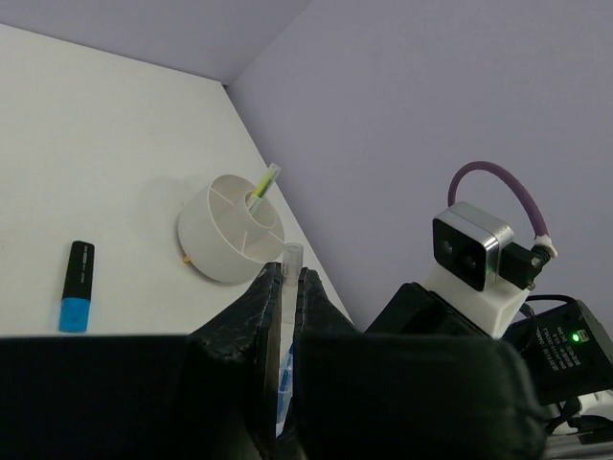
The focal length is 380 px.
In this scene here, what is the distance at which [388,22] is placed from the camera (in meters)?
0.722

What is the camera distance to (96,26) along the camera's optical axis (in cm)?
58.2

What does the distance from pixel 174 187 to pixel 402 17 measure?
529 millimetres

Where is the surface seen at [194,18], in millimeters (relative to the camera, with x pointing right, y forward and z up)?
(-200, 668, 385)

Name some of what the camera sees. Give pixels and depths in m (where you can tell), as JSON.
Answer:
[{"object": "clear cap", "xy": [291, 256]}, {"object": "yellow-green pen", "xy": [264, 183], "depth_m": 0.541}]

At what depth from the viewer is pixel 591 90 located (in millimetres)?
592

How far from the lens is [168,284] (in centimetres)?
50.1

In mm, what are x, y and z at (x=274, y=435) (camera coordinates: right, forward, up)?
(-9, 101, -54)

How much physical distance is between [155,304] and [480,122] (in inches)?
24.31

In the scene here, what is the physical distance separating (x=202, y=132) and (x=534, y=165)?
1.994 ft

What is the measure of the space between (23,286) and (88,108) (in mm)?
290

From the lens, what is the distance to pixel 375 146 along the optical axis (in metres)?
0.773

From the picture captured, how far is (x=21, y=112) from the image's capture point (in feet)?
1.501

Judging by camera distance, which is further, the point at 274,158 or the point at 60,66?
the point at 274,158

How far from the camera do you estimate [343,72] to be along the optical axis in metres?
0.779

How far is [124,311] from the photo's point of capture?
43.7 centimetres

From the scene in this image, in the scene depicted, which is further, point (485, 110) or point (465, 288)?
point (485, 110)

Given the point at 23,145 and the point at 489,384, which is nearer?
the point at 489,384
